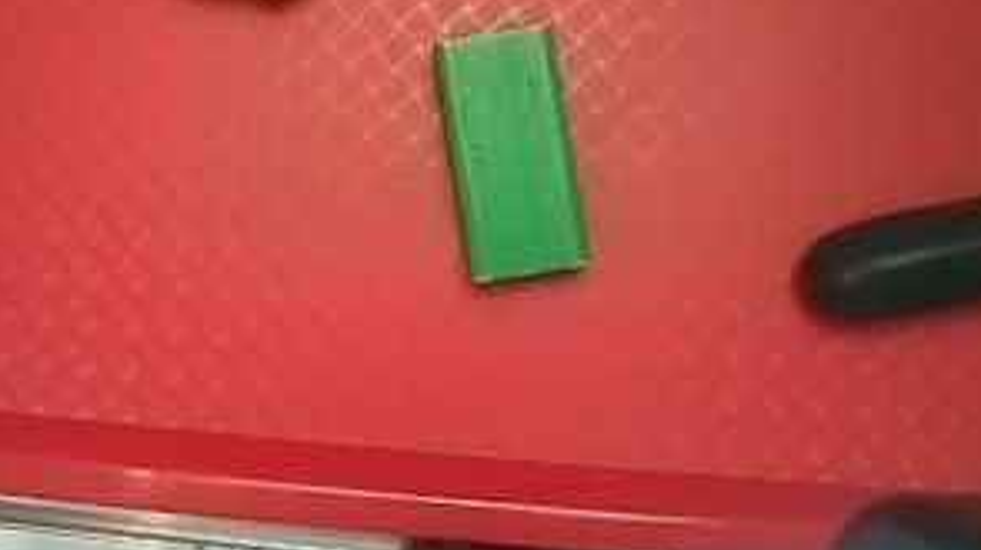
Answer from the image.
Before I do anything, I need to know how wide the green block at (512, 155) is. Measure in m. Format: JSON

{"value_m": 0.030}

What is the true length of the green block at (512, 155), not its size in pixels in m? Format: JSON

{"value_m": 0.062}

please estimate depth for the green block at (512, 155)
Measure in m. Format: JSON

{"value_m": 0.274}

How far is the green block at (512, 155) to the plastic pickle at (945, 255) in m? Format: JSON

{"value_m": 0.109}

